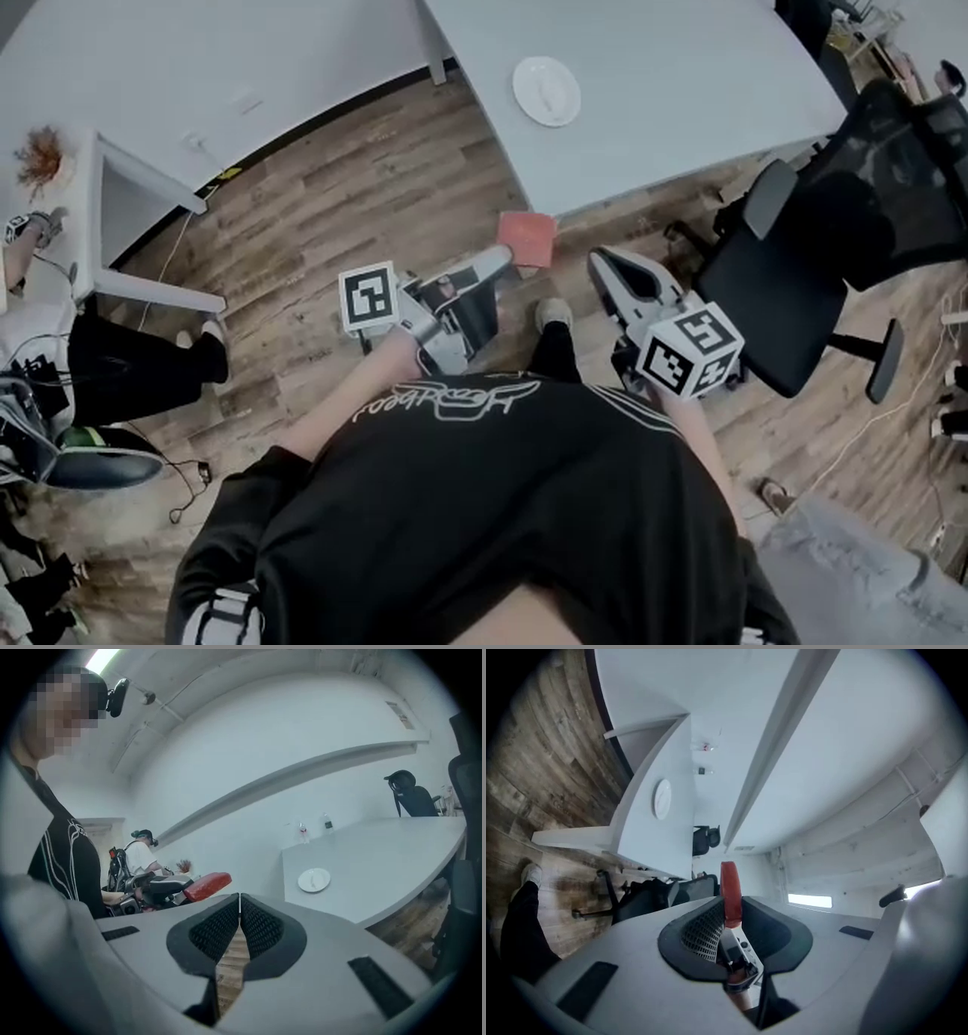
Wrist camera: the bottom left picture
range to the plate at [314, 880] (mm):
394
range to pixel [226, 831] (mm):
1340
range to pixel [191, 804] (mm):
1279
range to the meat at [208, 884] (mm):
145
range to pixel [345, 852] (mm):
486
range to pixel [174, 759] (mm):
1311
